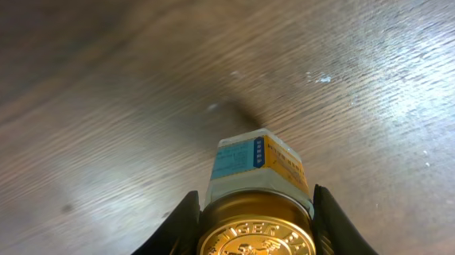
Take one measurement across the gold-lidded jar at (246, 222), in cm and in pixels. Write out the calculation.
Physical size ≈ 3.4 cm
Edge pixels: (200, 222), (310, 222)
Size in pixels = 310 − 200 = 110 px
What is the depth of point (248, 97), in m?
0.129
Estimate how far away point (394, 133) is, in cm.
13.8
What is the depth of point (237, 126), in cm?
13.8
